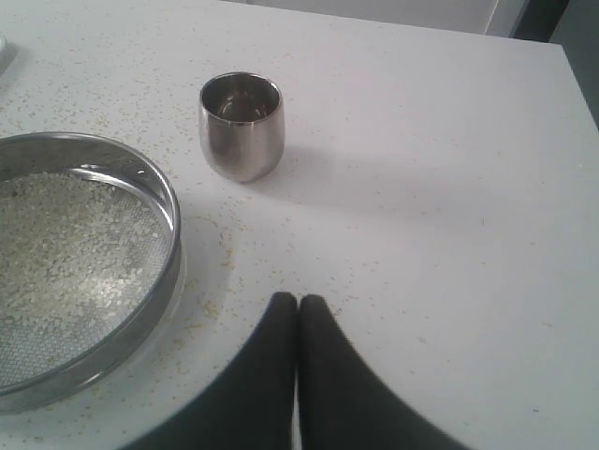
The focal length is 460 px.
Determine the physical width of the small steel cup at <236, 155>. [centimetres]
Maybe 6.8 centimetres.
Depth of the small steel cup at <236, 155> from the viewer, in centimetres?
About 37.7 centimetres.
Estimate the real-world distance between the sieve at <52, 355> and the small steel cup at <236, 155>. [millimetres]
192 millimetres
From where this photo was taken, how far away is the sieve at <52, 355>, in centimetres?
Estimated at 30.9 centimetres.
